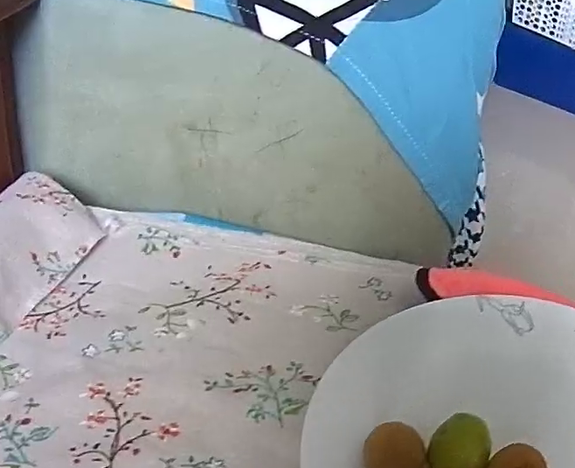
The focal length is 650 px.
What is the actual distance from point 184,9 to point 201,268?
0.163 metres

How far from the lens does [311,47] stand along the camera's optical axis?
0.379m

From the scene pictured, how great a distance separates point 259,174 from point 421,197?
0.353 ft

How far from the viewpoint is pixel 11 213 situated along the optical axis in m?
0.392

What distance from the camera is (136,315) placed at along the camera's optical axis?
372mm

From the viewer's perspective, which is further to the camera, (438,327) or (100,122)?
(100,122)

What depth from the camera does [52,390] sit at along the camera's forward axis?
1.029 ft

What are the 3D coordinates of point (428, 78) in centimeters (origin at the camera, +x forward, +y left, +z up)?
(37.4, -8.0, 9.4)

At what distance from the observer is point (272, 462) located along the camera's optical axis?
0.283 m

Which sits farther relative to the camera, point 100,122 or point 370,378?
point 100,122

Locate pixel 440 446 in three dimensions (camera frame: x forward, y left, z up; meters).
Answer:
(0.258, -0.064, -0.089)

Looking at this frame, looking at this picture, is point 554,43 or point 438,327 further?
point 554,43

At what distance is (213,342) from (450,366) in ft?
0.419

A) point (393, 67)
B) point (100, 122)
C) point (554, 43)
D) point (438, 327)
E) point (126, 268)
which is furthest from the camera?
point (554, 43)

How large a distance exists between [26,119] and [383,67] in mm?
261

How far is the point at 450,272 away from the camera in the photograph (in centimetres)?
36.8

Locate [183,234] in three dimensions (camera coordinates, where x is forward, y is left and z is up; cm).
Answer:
(43.5, 6.9, 0.1)

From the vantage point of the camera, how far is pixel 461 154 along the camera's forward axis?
0.401 m

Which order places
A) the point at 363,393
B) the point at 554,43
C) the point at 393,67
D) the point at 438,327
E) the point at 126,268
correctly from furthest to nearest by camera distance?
the point at 554,43, the point at 126,268, the point at 393,67, the point at 438,327, the point at 363,393

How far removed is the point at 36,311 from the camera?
0.374 metres

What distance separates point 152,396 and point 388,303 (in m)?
0.154

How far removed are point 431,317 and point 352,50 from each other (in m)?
0.162

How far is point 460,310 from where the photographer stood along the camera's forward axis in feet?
1.124
